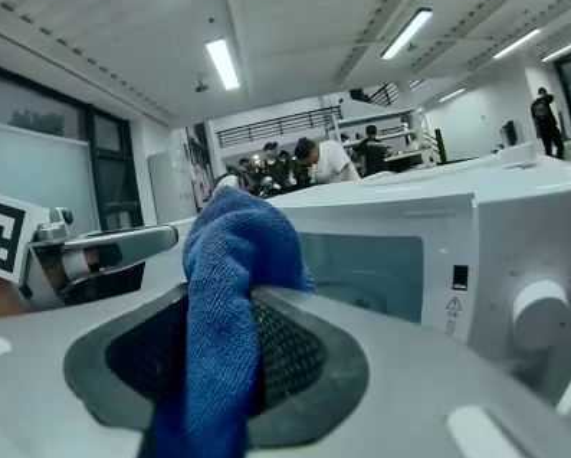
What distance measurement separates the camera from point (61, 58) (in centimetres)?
87.6

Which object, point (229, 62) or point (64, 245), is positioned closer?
point (64, 245)

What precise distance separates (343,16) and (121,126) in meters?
3.54

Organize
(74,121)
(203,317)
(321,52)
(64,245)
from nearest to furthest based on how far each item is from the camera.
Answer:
(203,317) < (64,245) < (74,121) < (321,52)

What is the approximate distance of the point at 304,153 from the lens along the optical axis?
76.11 inches

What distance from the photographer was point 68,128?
1.46 m

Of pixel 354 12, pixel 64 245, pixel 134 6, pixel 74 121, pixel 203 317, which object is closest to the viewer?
pixel 203 317

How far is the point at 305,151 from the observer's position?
1927 millimetres

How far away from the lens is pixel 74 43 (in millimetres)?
890

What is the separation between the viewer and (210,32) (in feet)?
5.18

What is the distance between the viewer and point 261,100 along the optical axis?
3.53 m

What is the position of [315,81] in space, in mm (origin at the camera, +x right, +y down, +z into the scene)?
(712, -2684, 3554)

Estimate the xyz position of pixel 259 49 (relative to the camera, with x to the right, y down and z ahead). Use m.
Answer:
(-0.202, -2.257, 2.178)

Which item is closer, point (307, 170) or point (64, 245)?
point (64, 245)

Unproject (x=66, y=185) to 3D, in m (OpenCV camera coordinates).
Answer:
(-2.251, -0.339, 1.500)

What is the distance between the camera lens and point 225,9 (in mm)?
1312

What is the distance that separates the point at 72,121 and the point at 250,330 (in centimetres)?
303.7

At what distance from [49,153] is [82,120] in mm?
772

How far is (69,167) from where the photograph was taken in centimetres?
151.7

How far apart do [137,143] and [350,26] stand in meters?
3.52

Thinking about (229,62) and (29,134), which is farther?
(229,62)

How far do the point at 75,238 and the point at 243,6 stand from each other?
241.1cm

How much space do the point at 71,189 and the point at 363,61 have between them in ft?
14.75
